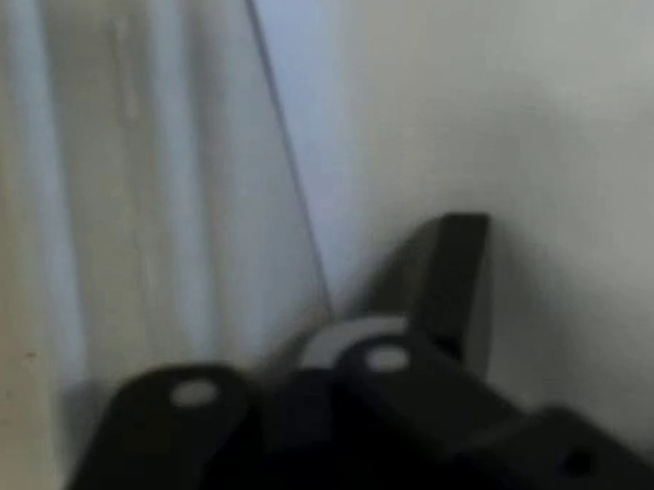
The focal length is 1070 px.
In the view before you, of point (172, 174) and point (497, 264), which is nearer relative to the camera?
point (172, 174)

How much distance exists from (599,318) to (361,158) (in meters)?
0.04

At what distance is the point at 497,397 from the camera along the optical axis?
107mm

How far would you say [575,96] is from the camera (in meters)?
0.14

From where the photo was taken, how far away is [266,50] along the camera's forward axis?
13.0 centimetres

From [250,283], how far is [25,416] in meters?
0.05

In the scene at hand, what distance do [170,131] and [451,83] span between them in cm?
3.9

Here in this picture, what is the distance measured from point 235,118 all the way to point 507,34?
3.8 centimetres

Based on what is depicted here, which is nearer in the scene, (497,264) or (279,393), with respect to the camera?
(279,393)

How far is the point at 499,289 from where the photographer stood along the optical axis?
0.516 feet

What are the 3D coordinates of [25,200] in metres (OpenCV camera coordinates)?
(-0.032, -0.005, 0.129)

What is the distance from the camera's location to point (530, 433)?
94mm

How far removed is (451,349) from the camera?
0.415 ft

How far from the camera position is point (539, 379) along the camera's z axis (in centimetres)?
16.3

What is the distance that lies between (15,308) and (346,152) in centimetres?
5.4

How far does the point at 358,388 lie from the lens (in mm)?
113

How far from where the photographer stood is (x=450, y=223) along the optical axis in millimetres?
149

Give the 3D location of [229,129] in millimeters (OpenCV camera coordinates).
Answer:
(-11, -13, 128)

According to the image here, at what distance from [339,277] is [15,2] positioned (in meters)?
0.06

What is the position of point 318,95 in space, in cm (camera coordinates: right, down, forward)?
(-0.1, -1.9, 13.8)

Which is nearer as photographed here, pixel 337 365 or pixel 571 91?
pixel 337 365
